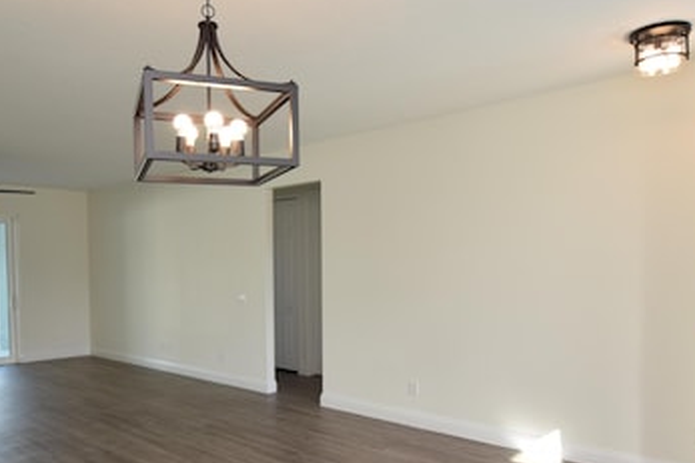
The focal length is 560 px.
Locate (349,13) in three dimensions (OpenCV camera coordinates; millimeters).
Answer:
(-2, -1048, 2780)

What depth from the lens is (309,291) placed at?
7.36 m

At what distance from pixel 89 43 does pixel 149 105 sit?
1.80 m

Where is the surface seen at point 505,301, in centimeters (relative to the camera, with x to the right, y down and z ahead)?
(122, 56, 440)

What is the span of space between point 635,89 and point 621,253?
42.8 inches

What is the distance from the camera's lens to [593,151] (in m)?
4.04

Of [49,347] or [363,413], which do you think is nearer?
[363,413]

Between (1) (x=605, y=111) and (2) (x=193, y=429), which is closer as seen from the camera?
(1) (x=605, y=111)

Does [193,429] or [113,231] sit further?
[113,231]

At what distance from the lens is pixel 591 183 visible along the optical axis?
13.3ft

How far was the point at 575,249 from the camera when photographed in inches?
161

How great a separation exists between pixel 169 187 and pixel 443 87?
4.58 m

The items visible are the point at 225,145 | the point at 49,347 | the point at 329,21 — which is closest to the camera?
the point at 225,145

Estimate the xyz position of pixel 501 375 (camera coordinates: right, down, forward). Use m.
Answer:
(1.20, 1.15, 4.39)

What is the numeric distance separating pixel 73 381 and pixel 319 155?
14.1 ft

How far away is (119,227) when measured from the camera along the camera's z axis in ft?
27.1

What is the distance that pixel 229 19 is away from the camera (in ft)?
9.10

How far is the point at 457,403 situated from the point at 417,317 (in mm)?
797

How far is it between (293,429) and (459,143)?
112 inches

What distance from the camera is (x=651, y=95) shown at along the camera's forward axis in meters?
3.83

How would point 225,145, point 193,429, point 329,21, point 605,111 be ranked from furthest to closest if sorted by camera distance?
point 193,429 > point 605,111 > point 329,21 > point 225,145

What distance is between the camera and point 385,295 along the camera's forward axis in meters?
5.14

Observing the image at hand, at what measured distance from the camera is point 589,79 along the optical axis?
3988mm
